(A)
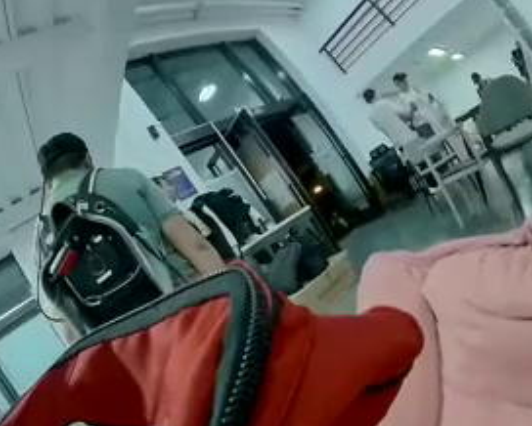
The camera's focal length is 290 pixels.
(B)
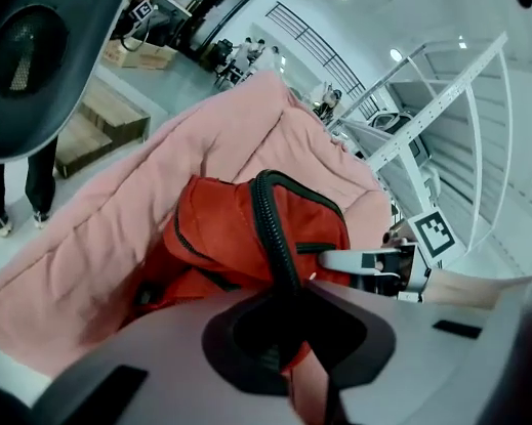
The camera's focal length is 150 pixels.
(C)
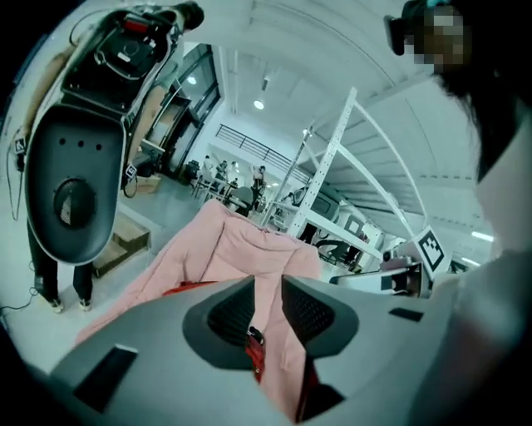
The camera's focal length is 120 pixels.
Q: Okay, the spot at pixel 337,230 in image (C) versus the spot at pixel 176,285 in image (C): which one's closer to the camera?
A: spot at pixel 176,285 in image (C)
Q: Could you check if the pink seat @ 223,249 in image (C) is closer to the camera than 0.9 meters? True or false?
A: true
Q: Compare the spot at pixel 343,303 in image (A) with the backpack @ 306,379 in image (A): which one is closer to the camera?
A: backpack @ 306,379 in image (A)
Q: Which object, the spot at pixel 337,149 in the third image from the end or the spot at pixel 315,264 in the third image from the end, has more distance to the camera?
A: spot at pixel 337,149 in the third image from the end
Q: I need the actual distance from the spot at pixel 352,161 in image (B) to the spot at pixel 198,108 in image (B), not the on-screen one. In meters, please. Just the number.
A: 0.41
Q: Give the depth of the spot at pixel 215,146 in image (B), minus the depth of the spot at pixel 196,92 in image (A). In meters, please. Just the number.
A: -4.54
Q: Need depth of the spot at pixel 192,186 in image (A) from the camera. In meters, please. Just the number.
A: 3.73
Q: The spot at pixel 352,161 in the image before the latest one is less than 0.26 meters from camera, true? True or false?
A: false
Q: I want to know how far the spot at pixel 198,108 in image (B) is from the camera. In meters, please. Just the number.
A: 0.25
